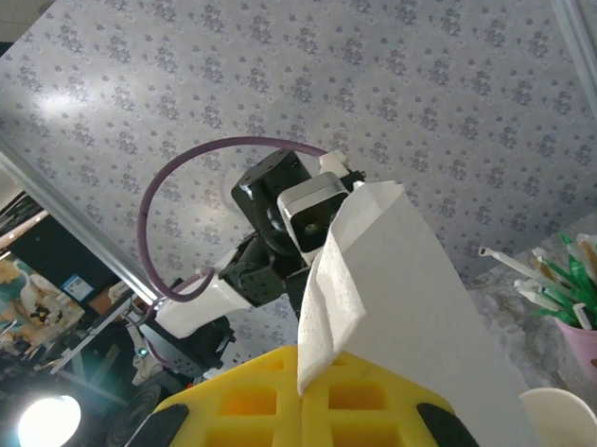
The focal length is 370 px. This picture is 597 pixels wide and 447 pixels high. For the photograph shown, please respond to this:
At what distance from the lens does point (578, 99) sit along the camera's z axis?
28.55 inches

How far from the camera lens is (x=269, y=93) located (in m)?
0.714

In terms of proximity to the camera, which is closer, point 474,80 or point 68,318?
point 474,80

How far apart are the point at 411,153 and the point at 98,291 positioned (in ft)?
2.885

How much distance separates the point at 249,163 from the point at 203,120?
123 millimetres

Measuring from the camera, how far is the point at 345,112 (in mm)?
731

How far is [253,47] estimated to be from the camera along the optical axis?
681mm

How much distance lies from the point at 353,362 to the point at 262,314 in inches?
34.17

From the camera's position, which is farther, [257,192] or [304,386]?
[257,192]

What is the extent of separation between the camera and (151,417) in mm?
60

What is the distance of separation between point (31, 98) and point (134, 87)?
204 millimetres

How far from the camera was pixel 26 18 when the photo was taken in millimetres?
2853

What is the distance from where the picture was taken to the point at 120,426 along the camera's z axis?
1524 millimetres

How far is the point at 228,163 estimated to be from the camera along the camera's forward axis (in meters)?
0.769

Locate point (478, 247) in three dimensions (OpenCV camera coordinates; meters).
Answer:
(0.420, 0.055, 0.858)

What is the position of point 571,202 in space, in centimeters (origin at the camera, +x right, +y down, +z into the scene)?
(61.0, -4.7, 81.6)

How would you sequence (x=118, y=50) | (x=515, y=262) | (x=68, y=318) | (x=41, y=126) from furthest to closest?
(x=68, y=318)
(x=41, y=126)
(x=118, y=50)
(x=515, y=262)

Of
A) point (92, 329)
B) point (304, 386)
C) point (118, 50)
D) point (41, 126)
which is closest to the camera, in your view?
point (304, 386)

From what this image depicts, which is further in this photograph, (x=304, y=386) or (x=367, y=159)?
(x=367, y=159)

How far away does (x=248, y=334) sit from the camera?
0.945 metres

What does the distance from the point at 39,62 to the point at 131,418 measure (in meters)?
1.395

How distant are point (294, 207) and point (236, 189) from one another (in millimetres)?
118

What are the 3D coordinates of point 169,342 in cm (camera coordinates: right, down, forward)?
(-17.9, 16.6, 51.3)
